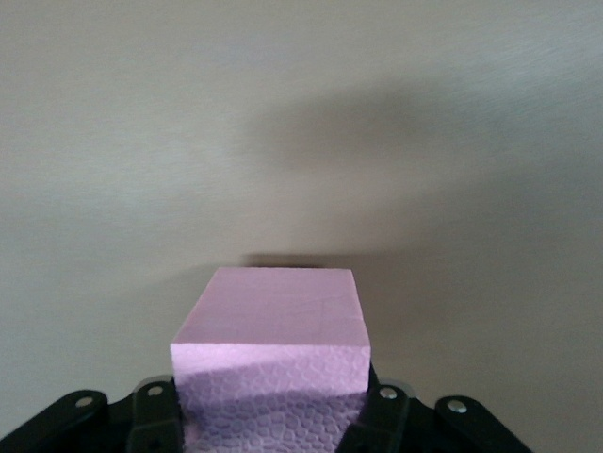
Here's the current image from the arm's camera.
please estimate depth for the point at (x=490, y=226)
Somewhere near 17.8 cm.
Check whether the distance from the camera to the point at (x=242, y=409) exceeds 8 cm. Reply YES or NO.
YES
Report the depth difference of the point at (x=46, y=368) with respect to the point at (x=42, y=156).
by 2.7 cm
